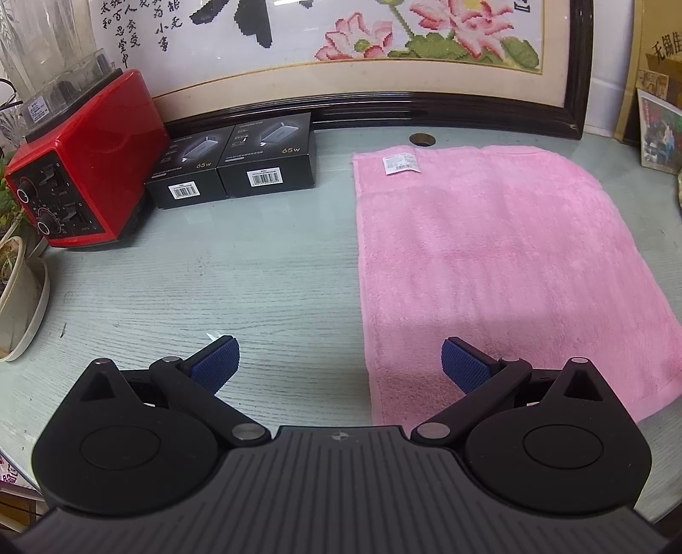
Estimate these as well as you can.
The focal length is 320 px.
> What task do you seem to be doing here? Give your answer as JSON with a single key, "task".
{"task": "handling a pink towel laid out on the table, possibly to fold it"}
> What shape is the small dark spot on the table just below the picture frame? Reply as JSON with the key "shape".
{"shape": "oval"}
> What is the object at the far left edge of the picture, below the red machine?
A pale plant pot on a saucer
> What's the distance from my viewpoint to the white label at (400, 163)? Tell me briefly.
Roughly 35.1 cm.
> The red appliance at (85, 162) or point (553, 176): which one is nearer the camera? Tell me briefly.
It looks like the red appliance at (85, 162) is nearer.
